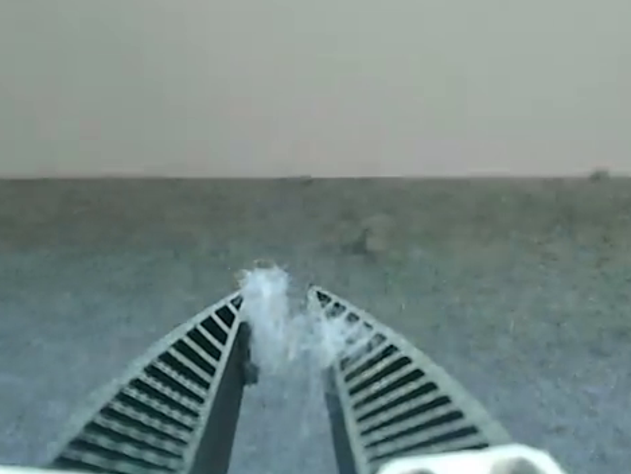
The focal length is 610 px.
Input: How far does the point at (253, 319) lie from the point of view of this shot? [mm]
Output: 124 mm
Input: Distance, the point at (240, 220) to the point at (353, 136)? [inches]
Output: 5.1 in
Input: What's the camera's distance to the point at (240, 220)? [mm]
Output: 498 mm
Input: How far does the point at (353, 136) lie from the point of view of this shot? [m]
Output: 0.542 m
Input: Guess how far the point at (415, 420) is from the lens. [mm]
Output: 94 mm
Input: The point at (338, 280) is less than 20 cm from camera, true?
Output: no
